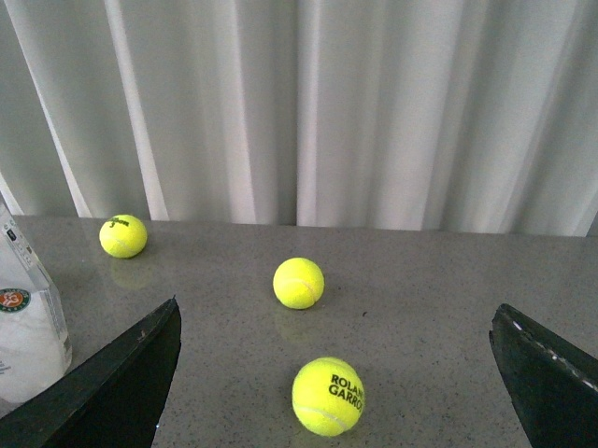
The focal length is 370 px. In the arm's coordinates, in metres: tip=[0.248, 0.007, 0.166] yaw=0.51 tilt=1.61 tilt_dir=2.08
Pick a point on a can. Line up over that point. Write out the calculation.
Can: at (27, 316)
Where the gripper would land: below the picture
Error right in the picture ≈ -0.261 m
Error up in the picture ≈ 0.180 m
Picture right, in the arm's axes = (cos(yaw), sin(yaw)) = (cos(0.51), sin(0.51)) = (0.873, 0.488)
Picture up, in the arm's axes = (-sin(yaw), cos(yaw)) = (-0.488, 0.873)
Move = error right × picture right + error up × picture up = -0.261 × (0.873, 0.488) + 0.180 × (-0.488, 0.873) = (-0.316, 0.030) m
New position = tip + move = (0.248, 0.007) + (-0.316, 0.030) = (-0.068, 0.037) m
Length of the move = √((-0.316)² + 0.030²) = 0.317 m
Already lined up (within 0.02 m)? 0.317 ≥ 0.02, so no
